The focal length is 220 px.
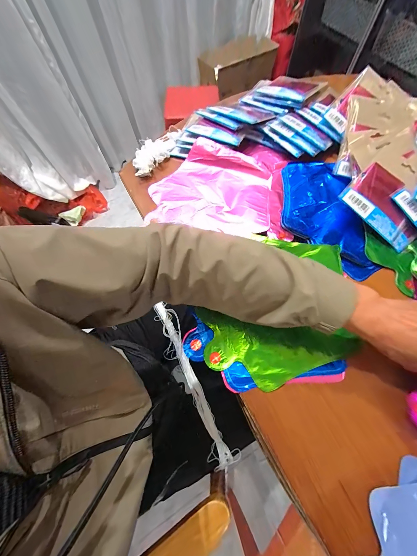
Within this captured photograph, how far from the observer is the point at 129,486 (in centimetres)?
23.9

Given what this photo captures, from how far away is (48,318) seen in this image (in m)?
0.181

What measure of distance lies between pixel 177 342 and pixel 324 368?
39.0 centimetres

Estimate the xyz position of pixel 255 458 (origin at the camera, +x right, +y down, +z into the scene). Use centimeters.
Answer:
(19.6, 75.6, 91.8)

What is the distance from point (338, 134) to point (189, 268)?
47.2cm

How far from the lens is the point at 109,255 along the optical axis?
19.8 centimetres

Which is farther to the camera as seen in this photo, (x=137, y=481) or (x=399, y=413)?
(x=399, y=413)

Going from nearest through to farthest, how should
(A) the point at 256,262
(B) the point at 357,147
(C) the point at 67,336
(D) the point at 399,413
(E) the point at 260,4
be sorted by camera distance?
(C) the point at 67,336, (A) the point at 256,262, (D) the point at 399,413, (B) the point at 357,147, (E) the point at 260,4

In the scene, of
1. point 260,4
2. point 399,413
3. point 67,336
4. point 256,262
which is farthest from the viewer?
point 260,4

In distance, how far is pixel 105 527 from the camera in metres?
0.199

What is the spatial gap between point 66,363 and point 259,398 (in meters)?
0.231

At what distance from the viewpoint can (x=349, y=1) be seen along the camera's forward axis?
1276 millimetres

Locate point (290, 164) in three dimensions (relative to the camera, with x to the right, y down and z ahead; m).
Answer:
(0.168, -0.234, 0.453)

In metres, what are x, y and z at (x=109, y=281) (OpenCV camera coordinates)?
(-0.089, 0.003, 0.197)

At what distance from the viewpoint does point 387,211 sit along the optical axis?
0.372m

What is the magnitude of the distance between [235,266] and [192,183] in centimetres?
28.2

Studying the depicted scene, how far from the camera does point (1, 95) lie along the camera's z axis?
0.940 meters

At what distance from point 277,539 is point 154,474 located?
359mm

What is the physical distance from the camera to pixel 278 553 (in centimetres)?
49.0

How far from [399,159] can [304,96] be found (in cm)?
24.6

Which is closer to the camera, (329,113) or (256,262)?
(256,262)

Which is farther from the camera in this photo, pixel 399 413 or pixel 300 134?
pixel 300 134

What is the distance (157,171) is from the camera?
46.3 cm
